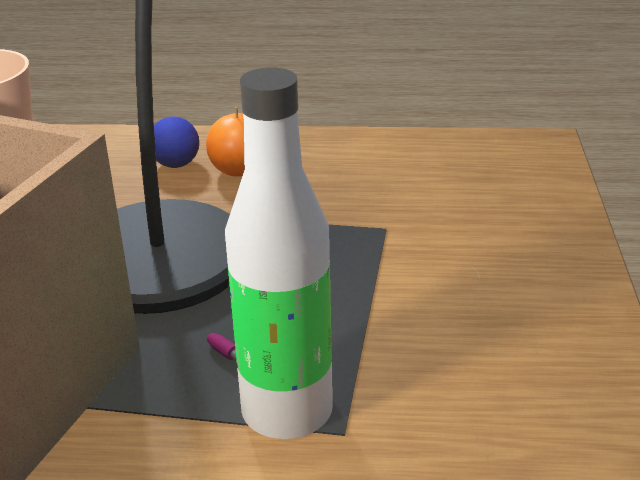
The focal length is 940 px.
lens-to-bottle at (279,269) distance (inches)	20.5
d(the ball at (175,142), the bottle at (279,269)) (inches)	14.9
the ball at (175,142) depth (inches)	34.1
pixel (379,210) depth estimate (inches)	32.4
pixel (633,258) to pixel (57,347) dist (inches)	64.3
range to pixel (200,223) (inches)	30.5
